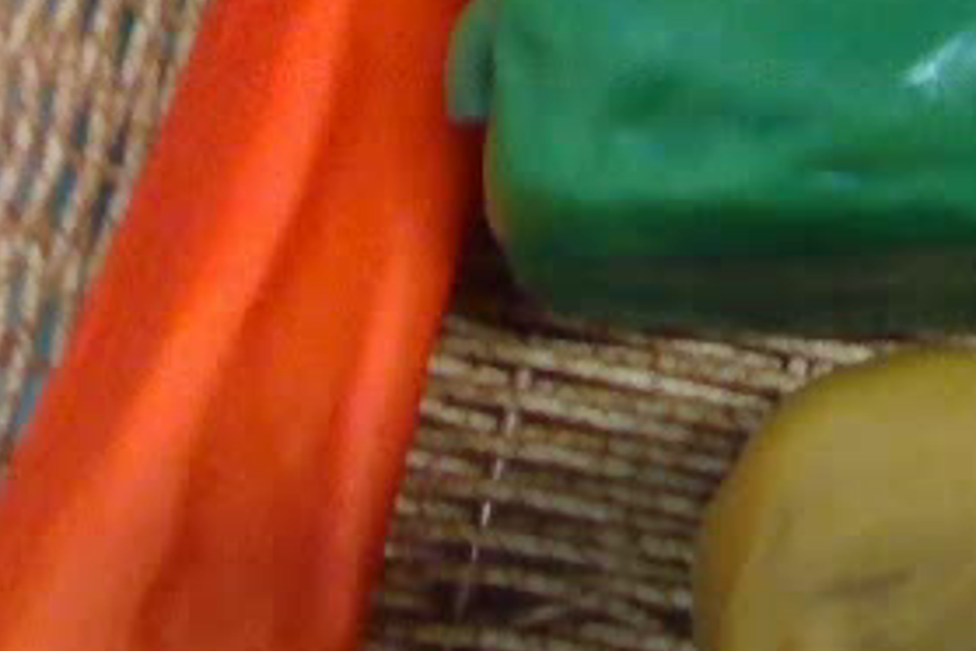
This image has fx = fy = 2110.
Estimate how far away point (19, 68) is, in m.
0.239
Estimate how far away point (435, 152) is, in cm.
22.5
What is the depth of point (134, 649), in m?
0.205
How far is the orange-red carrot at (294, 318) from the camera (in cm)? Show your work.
Real size ≈ 3.6 cm
Edges: (113, 237), (426, 378)
Apparent size = √((426 − 113)² + (378 − 237)²) = 343 px
Distance from the camera = focal length × real size / apparent size = 2110 × 3.6 / 343 = 22.1 cm
